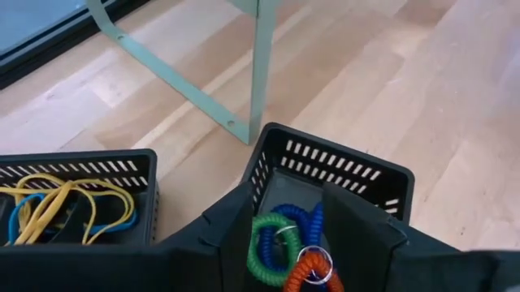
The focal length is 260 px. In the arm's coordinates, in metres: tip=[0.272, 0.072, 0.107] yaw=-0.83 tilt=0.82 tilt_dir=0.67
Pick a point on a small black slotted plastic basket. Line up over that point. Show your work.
Small black slotted plastic basket: pixel (123, 167)
Going straight down, the gripper lands at: (267, 233)
Offset right in the picture ≈ -0.107 m
Offset up in the picture ≈ 0.043 m
Picture right, in the arm's axes = (cos(yaw), sin(yaw)) = (cos(-0.83), sin(-0.83)) = (0.675, -0.738)
Picture up, in the arm's axes = (-sin(yaw), cos(yaw)) = (0.738, 0.675)
Move = offset right * picture right + offset up * picture up = -0.107 * (0.675, -0.738) + 0.043 * (0.738, 0.675) = (-0.040, 0.108) m
Target = tip + move = (0.272, 0.072) + (-0.040, 0.108) = (0.232, 0.180) m
Distance to move = sqrt((-0.040)^2 + 0.108^2) = 0.115 m
Lined up before moving (within 0.02 m)? 0.115 >= 0.02, so no
